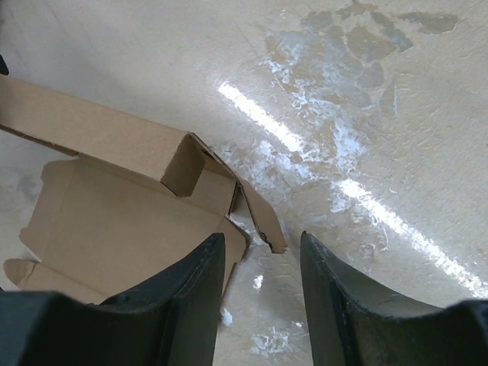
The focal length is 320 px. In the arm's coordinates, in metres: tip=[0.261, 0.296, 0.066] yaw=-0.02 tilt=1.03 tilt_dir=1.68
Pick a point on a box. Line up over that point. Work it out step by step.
Box: pixel (122, 210)
Going straight down, the gripper lands at: (277, 241)
Gap right in the image ≈ -0.111 m
Gap up in the image ≈ 0.023 m
Image right, in the arm's axes = (cos(yaw), sin(yaw)) = (cos(-0.02), sin(-0.02)) = (1.000, -0.020)
Image up, in the arm's axes = (-sin(yaw), cos(yaw)) = (0.020, 1.000)
Move = gap right × image right + gap up × image up = -0.111 × (1.000, -0.020) + 0.023 × (0.020, 1.000) = (-0.111, 0.025) m
Target = tip + move = (0.261, 0.296) + (-0.111, 0.025) = (0.150, 0.321) m
Length of the move = √((-0.111)² + 0.025²) = 0.114 m
Lined up already (within 0.02 m)? 0.114 ≥ 0.02, so no
